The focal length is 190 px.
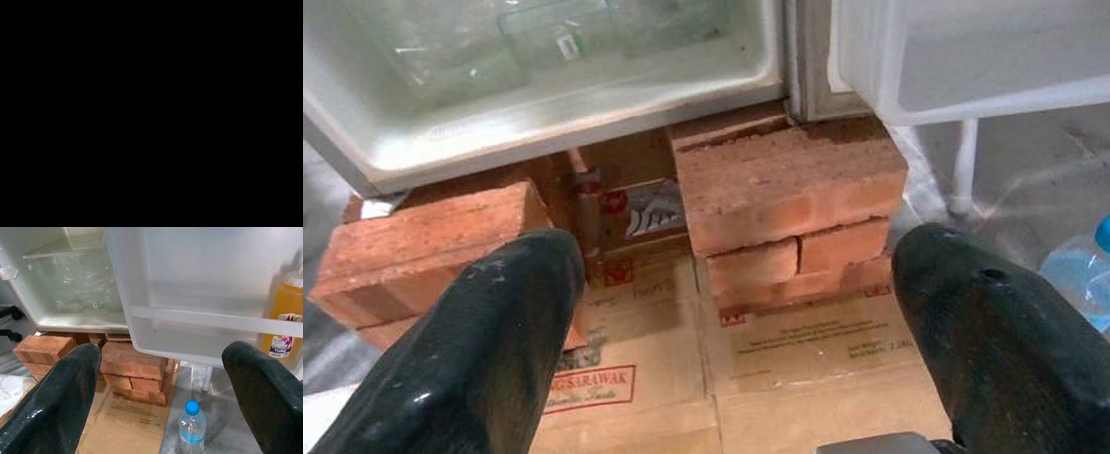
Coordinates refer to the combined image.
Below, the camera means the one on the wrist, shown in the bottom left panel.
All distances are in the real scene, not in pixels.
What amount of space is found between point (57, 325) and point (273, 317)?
68.4cm

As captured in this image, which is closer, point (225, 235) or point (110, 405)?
point (225, 235)

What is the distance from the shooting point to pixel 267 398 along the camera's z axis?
0.217 feet

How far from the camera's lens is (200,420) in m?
0.450

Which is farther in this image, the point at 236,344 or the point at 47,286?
the point at 47,286

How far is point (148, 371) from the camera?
59.0 cm

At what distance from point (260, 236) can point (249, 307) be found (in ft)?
0.414

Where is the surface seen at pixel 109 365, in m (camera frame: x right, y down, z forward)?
(-0.130, 0.085, 0.618)

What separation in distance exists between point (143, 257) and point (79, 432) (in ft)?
1.282

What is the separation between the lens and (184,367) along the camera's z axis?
0.821 m

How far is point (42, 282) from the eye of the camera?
71.3 centimetres

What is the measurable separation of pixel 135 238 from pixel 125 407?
559 millimetres

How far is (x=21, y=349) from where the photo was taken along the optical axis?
722 mm

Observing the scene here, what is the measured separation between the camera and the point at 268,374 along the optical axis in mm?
67

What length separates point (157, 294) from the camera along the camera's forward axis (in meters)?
0.448

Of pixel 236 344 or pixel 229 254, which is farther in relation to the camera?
pixel 229 254

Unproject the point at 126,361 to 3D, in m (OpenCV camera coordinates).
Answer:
(-0.072, 0.071, 0.596)

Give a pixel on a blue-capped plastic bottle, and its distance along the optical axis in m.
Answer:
(192, 427), 0.453 m
